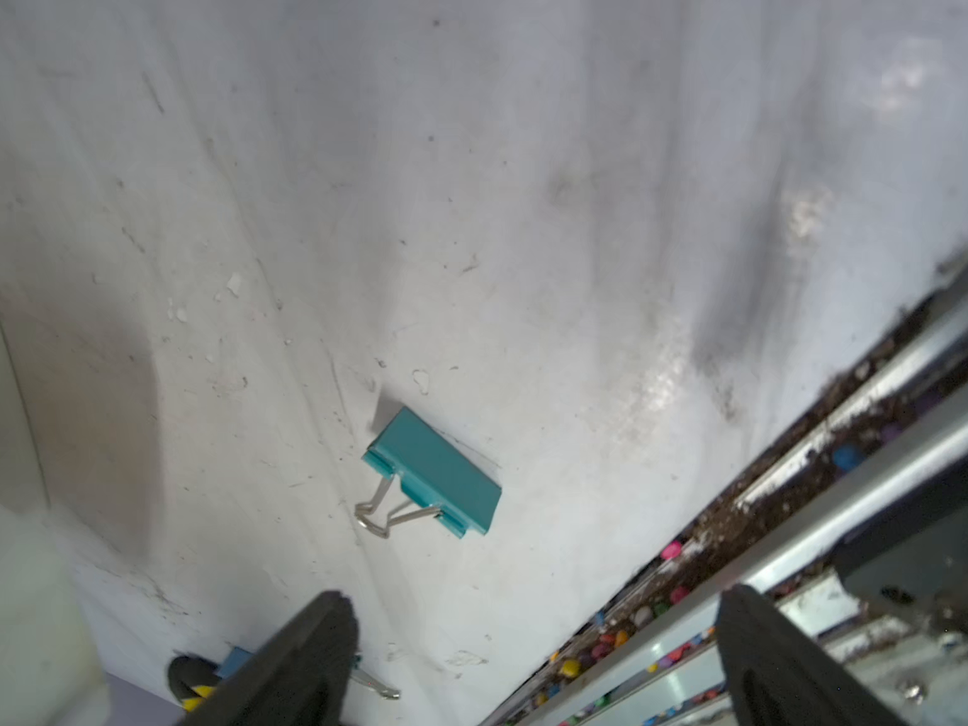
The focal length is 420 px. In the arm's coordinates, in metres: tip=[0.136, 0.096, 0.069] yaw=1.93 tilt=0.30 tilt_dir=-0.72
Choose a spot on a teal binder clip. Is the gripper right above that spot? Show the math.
Teal binder clip: at (436, 471)
Spot straight below the gripper: (581, 423)
Offset right in the picture: about -0.050 m
Offset up in the picture: about -0.021 m
Picture right, in the arm's axes = (cos(yaw), sin(yaw)) = (cos(1.93), sin(1.93)) = (-0.352, 0.936)
Picture up, in the arm's axes = (-sin(yaw), cos(yaw)) = (-0.936, -0.352)
Move = offset right * picture right + offset up * picture up = -0.050 * (-0.352, 0.936) + (-0.021) * (-0.936, -0.352) = (0.037, -0.039) m
New position = tip + move = (0.136, 0.096) + (0.037, -0.039) = (0.173, 0.057) m
Length of the move = sqrt(0.037^2 + (-0.039)^2) = 0.054 m
Lined up (within 0.02 m)? 0.054 >= 0.02, so no
